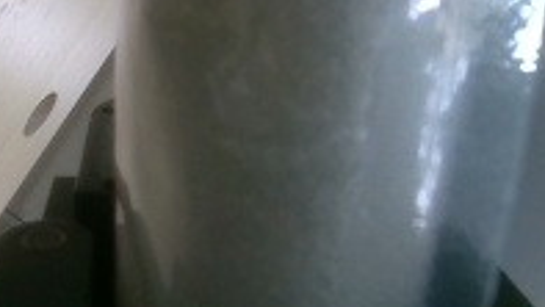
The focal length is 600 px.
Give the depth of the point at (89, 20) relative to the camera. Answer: The camera is separated from the point at (89, 20) by 21.6 inches.
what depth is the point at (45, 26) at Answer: From the lens, the point at (45, 26) is about 17.8 inches away.
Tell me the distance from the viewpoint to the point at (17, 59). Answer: Measured from the camera, the point at (17, 59) is 17.4 inches away.
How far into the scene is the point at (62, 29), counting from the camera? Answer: In this image, the depth of the point at (62, 29) is roughly 19.4 inches.
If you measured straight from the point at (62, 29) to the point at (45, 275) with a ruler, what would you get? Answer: distance from the point at (62, 29) to the point at (45, 275) is roughly 18.4 inches
